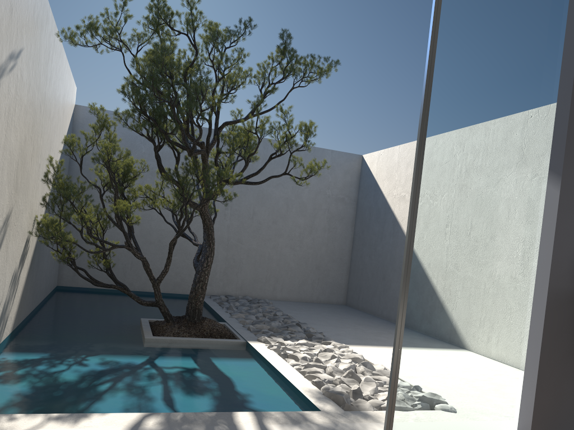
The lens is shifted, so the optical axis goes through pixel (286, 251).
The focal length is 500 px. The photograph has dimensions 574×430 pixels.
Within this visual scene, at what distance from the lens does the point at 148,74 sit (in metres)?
3.77

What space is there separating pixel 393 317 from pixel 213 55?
4787mm

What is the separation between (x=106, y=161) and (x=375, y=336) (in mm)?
3703

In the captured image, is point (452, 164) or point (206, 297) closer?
point (452, 164)

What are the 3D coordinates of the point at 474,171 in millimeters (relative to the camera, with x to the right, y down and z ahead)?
(1057, -451, 2796)

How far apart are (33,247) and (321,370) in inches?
126

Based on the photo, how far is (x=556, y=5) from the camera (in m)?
2.91

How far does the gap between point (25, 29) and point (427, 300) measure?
11.5 feet

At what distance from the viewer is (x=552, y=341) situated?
2900 millimetres

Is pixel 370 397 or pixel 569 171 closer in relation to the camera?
pixel 569 171

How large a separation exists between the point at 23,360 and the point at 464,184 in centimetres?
335

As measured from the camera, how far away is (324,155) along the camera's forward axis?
8792 millimetres

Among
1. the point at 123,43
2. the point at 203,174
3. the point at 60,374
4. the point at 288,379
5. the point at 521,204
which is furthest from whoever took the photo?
the point at 203,174

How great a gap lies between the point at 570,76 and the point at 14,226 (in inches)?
162

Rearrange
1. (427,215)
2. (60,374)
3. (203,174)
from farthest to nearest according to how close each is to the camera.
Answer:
(203,174), (60,374), (427,215)

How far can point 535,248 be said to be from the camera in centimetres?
297

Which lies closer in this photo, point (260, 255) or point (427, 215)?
point (427, 215)

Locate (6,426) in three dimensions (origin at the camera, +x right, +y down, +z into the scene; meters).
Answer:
(-1.39, 0.87, 2.46)

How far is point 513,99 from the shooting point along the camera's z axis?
9.36 feet

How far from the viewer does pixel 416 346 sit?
2.74 m

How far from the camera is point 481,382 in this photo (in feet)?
9.49

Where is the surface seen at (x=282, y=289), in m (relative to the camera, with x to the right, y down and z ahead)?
(-0.08, 0.68, 8.68)

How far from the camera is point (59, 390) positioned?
10.4 ft
